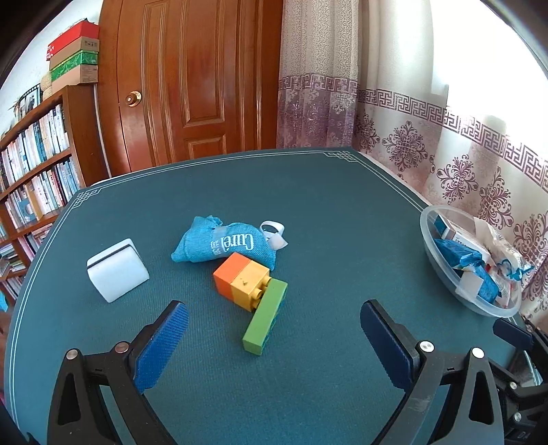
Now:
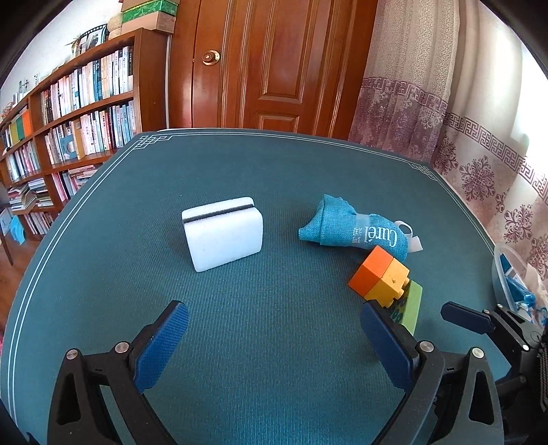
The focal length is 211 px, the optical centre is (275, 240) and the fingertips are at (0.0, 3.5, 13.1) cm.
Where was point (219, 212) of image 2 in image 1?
[107, 256]
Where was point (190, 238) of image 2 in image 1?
[93, 280]
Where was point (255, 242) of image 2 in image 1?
[141, 272]
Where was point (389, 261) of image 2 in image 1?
[245, 264]
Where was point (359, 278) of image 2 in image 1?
[220, 286]
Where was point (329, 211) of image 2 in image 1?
[191, 232]
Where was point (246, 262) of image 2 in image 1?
[141, 288]
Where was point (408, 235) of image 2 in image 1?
[272, 233]
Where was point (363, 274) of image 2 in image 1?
[219, 282]
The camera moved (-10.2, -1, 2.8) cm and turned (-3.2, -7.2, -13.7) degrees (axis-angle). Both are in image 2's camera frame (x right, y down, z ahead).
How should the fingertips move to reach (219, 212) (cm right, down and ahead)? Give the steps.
Match in image 1: (107, 256)
Lens distortion: too large to triangulate
Depth: about 15.2 cm
Right of the camera: about -4.2 cm
Down from the camera: about -2.1 cm
Offset = (right, down, depth) - fingertips = (-4.2, -2.1, 15.2) - (0.0, 3.5, 13.1) = (-4.2, -5.6, 2.1) cm
Would closing now pinch that exact spot? no
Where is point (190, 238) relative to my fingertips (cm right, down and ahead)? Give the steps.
Match in image 1: (93, 280)
Lens distortion: too large to triangulate
Depth: about 13.9 cm
Right of the camera: about -6.0 cm
Down from the camera: about -0.1 cm
Offset = (right, down, depth) - fingertips = (-6.0, -0.1, 13.9) - (0.0, 3.5, 13.1) = (-6.0, -3.6, 0.8) cm
Would closing now pinch that exact spot? no
